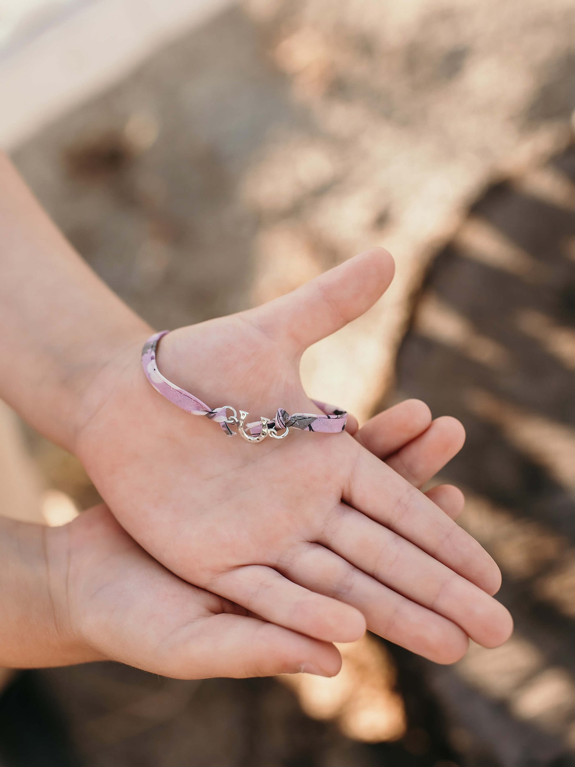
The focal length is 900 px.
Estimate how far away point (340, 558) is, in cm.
24.9
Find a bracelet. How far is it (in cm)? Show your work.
Position in the image: (231, 413)
Opposite edges: (146, 376), (343, 430)
Span in pixels = √((343 - 146)² + (430 - 376)²) = 204 px
Physical span ≈ 5.9 cm
Distance from the camera = focal length · physical span / span in pixels = 900 · 5.9 / 204 = 26.0 cm
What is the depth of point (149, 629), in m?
0.237
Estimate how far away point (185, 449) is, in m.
0.266
